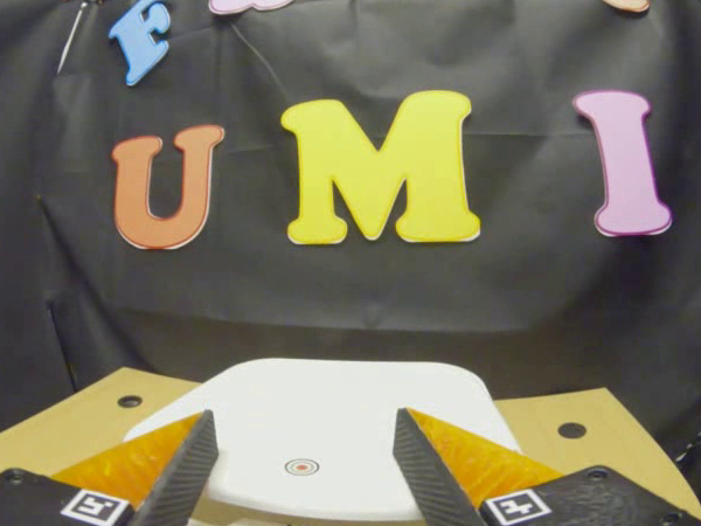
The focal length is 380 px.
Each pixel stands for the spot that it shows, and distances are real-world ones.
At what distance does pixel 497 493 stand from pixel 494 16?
0.821 meters

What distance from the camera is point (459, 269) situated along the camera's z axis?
62.8cm

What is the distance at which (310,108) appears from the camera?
64.9 centimetres

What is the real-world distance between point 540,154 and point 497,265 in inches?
9.24

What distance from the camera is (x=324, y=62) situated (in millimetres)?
633

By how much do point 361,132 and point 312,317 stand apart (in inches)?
15.76

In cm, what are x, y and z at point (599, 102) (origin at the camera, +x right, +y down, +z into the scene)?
(46.9, -32.2, 50.4)

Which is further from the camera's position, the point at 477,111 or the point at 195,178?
the point at 195,178

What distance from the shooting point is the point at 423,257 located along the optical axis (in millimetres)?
641

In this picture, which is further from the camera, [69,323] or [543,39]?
[69,323]

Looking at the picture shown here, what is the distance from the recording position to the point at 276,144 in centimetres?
67.5

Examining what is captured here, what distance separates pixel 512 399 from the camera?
652 millimetres

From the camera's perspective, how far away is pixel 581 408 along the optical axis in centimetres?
57.4

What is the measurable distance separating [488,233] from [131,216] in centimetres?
75.5

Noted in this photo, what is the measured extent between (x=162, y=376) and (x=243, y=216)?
0.480 metres

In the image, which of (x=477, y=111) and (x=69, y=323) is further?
(x=69, y=323)

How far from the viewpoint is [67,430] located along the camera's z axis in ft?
1.580

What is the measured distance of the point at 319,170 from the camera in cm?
66.0

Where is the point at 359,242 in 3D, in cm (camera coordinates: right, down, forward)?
(1.6, -4.1, 66.4)

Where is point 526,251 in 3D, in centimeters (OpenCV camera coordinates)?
(30.4, -2.0, 59.1)

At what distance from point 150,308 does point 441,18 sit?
0.959 m
